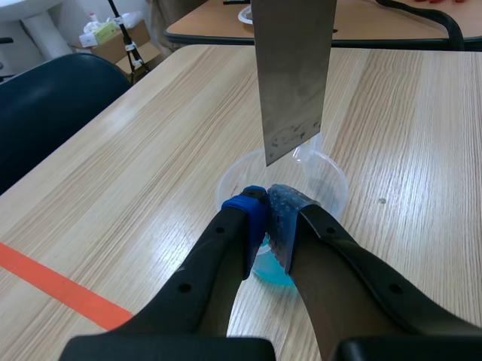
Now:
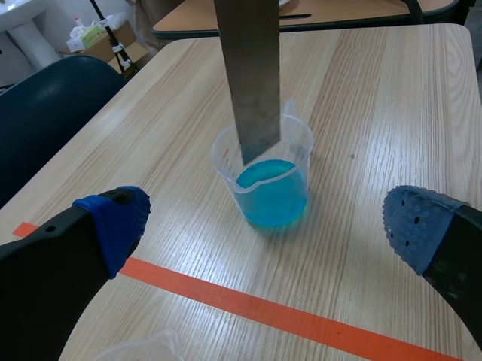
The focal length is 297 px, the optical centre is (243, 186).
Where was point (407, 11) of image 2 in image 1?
[446, 36]
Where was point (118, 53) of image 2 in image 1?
[130, 52]
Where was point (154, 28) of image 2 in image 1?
[168, 30]
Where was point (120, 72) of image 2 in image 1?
[129, 71]
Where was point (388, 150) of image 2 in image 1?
[426, 198]
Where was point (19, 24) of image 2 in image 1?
[33, 14]
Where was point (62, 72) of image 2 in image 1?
[62, 69]
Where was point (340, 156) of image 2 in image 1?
[368, 199]
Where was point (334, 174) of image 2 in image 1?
[361, 222]
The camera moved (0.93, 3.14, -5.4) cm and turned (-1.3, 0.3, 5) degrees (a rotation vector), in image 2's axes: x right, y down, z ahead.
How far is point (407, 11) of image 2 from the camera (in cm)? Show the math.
Match in image 1: (446, 36)
Lens distortion: small
Without the rotation = (446, 36) rotated by (1.3, -0.3, -5) degrees = (432, 11)
Shift in x = 432 − 407 = 25 px
Pixels from centre = 432 − 243 = 189 px
Depth = (focal length × move right − pixels from centre × move ahead) / shift = (297 × 0.93 − 189 × (-5.4)) / 25 = (276.21 − (-1020.6)) / 25 = 1296.81 / 25 = 51.9 cm
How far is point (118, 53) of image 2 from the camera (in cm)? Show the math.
Match in image 1: (130, 52)
Lens distortion: small
Without the rotation = (130, 52) rotated by (1.3, -0.3, -5) degrees = (115, 54)
Shift in x = 115 − 118 = -3 px, too small to triangulate
Depth by eye ≈ 170.4 cm
